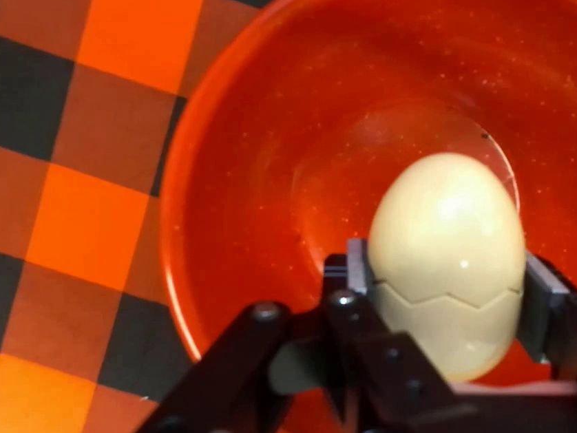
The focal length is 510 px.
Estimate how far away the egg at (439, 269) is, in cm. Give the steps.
Real span ≈ 4.2 cm
Endpoints: (375, 280), (525, 255)
Span in the image = √((525 - 375)² + (280 - 255)²) = 152 px
Distance = focal length × real span / span in the image = 510 × 4.2 / 152 = 14.1 cm
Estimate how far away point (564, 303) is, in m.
0.127
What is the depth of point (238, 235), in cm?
17.2
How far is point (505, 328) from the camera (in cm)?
13.6
